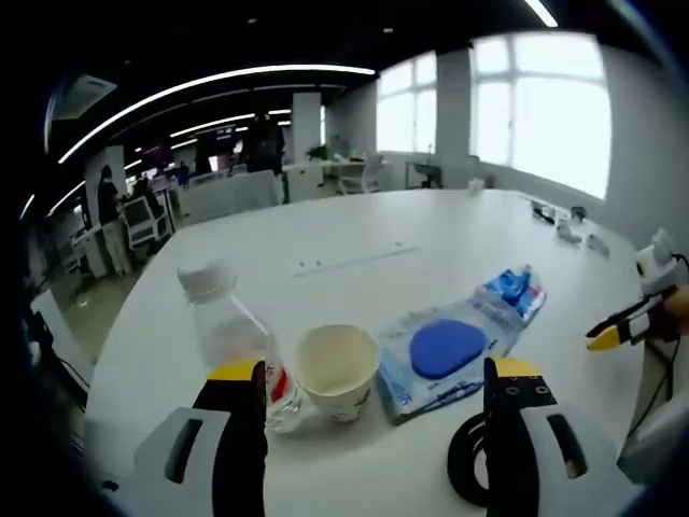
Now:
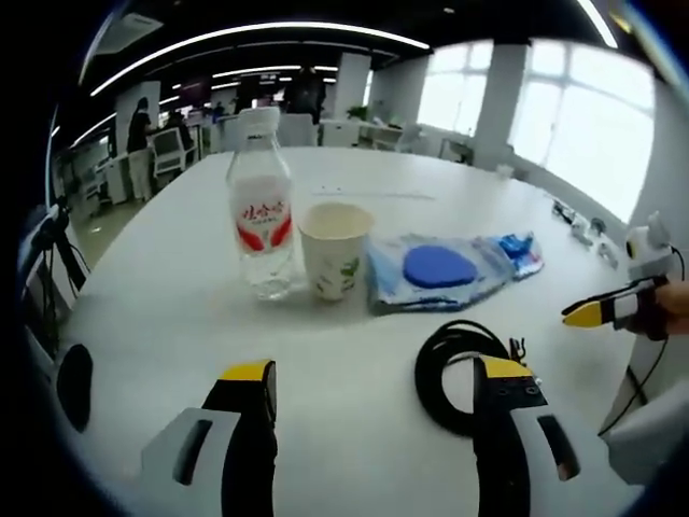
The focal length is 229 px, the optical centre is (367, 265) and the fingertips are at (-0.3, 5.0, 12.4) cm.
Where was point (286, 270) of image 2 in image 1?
[293, 404]
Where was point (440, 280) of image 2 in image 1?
[453, 365]
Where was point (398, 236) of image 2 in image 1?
[398, 320]
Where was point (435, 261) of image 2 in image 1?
[442, 341]
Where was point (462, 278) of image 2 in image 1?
[473, 352]
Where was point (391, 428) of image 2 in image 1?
out of view
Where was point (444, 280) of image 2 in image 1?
[456, 363]
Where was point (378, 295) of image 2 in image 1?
[395, 409]
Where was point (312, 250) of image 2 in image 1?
[319, 399]
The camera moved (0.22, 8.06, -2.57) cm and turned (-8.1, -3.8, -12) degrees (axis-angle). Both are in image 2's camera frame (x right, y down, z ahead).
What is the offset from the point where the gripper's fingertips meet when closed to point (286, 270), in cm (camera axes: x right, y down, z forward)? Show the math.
Match in image 1: (293, 404)
Lens distortion: too large to triangulate
Depth ≈ 20.8 cm
Right of the camera ≈ -7.7 cm
Down from the camera ≈ 0.5 cm
Offset = (right, down, depth) - fingertips = (-7.7, 0.5, 20.8) - (-0.3, 5.0, 12.4) = (-7.4, -4.5, 8.4) cm
Would closing now pinch that exact spot? no
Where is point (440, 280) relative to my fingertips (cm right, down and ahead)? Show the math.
Match in image 1: (453, 365)
Lens distortion: too large to triangulate
Depth ≈ 26.2 cm
Right of the camera ≈ 8.7 cm
Down from the camera ≈ 1.8 cm
Offset = (right, down, depth) - fingertips = (8.7, 1.8, 26.2) - (-0.3, 5.0, 12.4) = (9.0, -3.2, 13.8) cm
Would closing now pinch that exact spot? no
